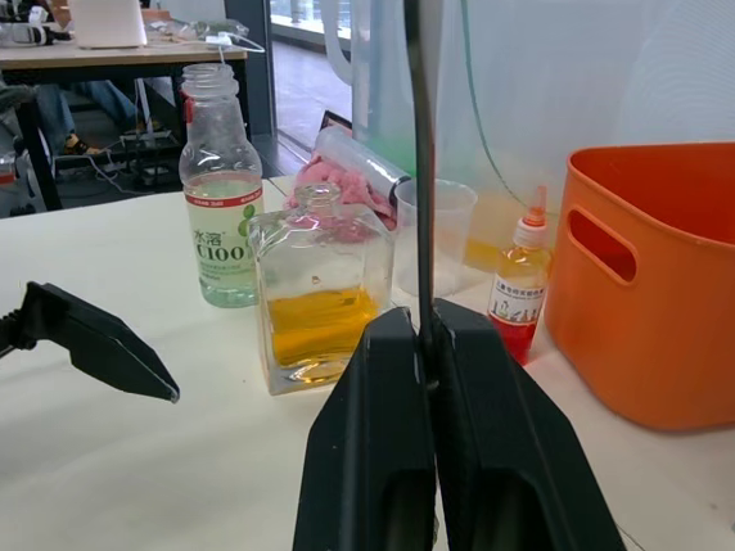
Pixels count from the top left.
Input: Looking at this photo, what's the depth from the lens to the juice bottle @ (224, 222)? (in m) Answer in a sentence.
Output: The estimated depth of the juice bottle @ (224, 222) from the camera is 0.406 m.
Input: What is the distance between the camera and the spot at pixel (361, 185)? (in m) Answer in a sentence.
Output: The distance between the lens and the spot at pixel (361, 185) is 0.576 m.
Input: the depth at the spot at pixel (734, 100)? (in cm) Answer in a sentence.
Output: The camera sees the spot at pixel (734, 100) at a depth of 44.5 cm.
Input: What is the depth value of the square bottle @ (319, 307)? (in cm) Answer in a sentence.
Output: The square bottle @ (319, 307) appears at a camera distance of 34.5 cm.
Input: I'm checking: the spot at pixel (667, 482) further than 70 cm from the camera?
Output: No
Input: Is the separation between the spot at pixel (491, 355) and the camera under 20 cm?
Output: Yes
